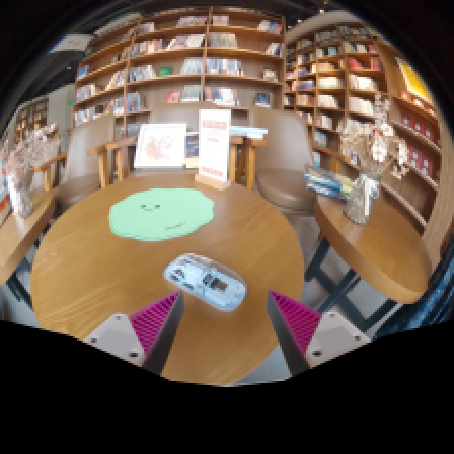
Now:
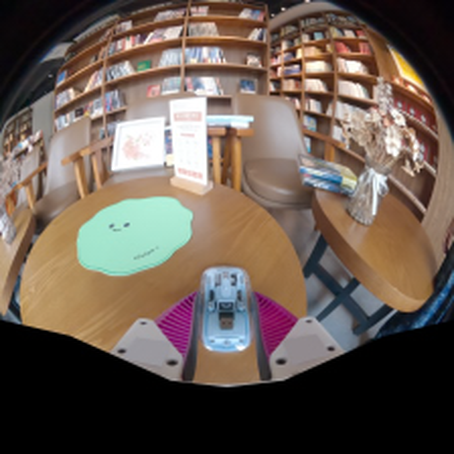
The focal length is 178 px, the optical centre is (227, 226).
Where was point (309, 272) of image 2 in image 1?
[310, 276]
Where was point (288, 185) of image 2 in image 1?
[295, 192]
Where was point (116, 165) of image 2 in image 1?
[138, 162]
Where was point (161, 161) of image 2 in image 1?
[180, 163]
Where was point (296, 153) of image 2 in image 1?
[304, 164]
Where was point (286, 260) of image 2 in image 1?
[288, 240]
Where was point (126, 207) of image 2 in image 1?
[156, 194]
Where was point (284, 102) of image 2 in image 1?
[296, 117]
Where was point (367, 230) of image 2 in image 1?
[361, 228]
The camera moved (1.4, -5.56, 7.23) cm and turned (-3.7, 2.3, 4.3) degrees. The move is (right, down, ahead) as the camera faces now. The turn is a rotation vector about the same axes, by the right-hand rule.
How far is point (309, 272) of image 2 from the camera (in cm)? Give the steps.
In image 1: (310, 276)
Lens distortion: too large to triangulate
Depth by eye ≈ 79.4 cm
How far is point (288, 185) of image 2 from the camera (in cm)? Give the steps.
In image 1: (295, 192)
Lens distortion: too large to triangulate
Depth by eye ≈ 68.4 cm
